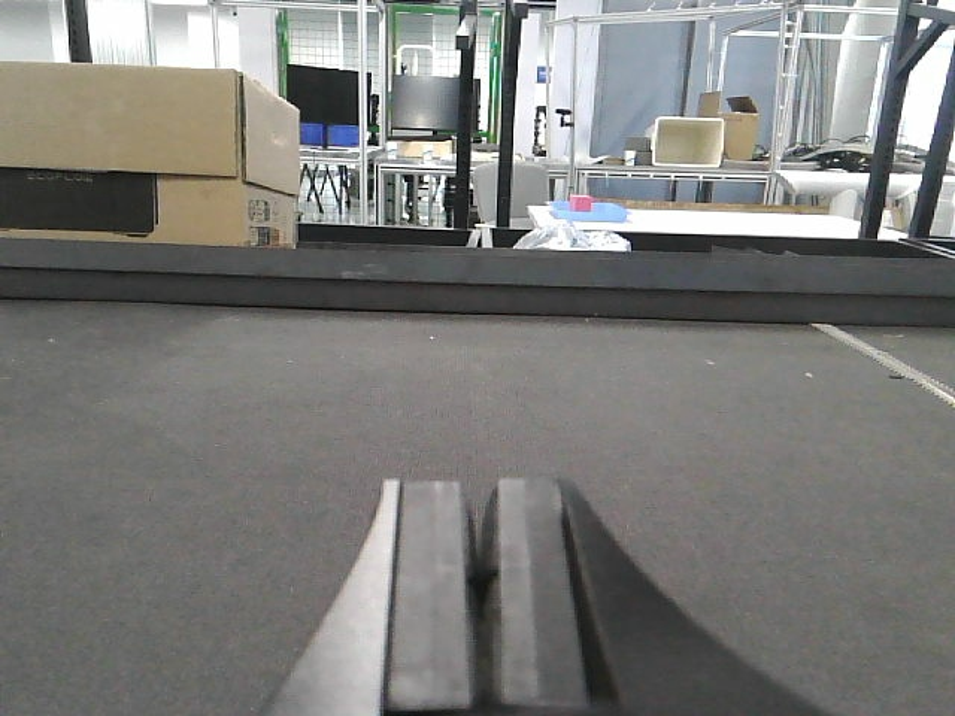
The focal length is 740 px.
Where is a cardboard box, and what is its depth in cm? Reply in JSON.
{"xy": [167, 155], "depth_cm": 91.9}
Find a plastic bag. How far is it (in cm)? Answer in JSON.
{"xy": [558, 237], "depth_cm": 162.6}
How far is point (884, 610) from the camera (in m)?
0.389
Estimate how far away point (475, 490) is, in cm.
49.5
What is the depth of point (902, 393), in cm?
70.6
